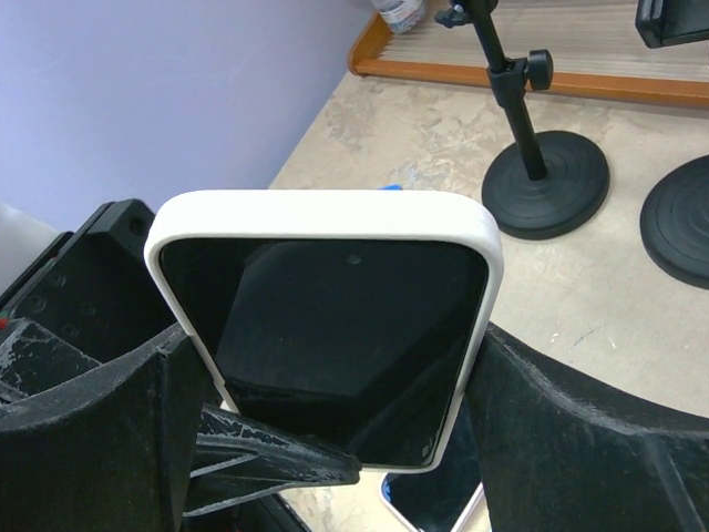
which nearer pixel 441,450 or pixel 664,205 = Pixel 441,450
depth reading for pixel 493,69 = 345mm
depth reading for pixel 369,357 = 124mm
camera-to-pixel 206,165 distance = 636mm
